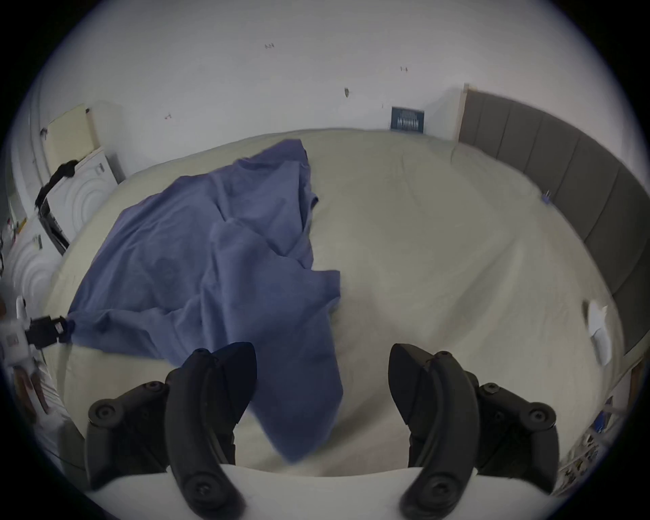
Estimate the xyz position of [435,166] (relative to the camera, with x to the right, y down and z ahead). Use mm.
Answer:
(276, -233, 392)

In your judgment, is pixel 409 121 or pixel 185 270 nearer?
pixel 185 270

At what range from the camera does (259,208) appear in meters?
0.27

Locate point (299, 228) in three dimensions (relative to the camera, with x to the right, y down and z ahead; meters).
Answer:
(-0.032, -0.040, 0.238)

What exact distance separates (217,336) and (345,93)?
3.310 ft

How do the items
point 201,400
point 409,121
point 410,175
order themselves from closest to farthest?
point 201,400, point 410,175, point 409,121

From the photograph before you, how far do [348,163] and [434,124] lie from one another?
78.9 cm

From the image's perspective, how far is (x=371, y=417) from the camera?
0.11 metres

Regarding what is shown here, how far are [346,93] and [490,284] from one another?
94.7cm

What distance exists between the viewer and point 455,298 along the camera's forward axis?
17.3 centimetres

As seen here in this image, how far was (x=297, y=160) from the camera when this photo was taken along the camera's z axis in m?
0.38

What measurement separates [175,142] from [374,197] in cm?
119.5

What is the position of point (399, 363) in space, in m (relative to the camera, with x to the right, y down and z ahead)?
(0.050, 0.069, 0.111)

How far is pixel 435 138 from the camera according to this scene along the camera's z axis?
65.7cm

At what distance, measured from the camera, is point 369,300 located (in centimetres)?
18.1

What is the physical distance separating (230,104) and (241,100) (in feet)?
0.20

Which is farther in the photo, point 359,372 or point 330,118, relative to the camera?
point 330,118

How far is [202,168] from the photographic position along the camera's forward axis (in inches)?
19.38

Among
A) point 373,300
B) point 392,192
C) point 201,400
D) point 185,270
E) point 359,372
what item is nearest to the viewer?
point 201,400

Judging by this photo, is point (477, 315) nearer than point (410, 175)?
Yes

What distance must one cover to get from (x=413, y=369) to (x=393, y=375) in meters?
0.03

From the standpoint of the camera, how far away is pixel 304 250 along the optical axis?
8.74 inches

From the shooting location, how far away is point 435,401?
0.06m
